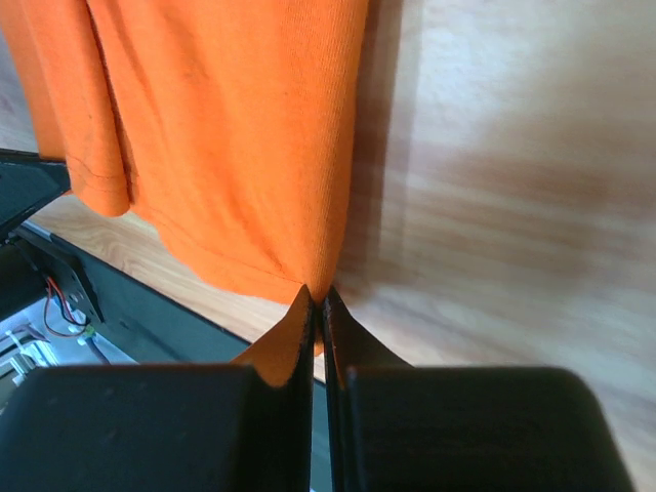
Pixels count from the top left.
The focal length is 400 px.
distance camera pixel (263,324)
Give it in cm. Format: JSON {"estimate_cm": 20.2}
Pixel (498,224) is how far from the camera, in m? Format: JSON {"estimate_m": 0.102}
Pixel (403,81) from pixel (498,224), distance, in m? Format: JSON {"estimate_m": 0.044}
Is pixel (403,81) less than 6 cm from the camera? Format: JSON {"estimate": false}
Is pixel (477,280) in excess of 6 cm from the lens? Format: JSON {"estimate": true}
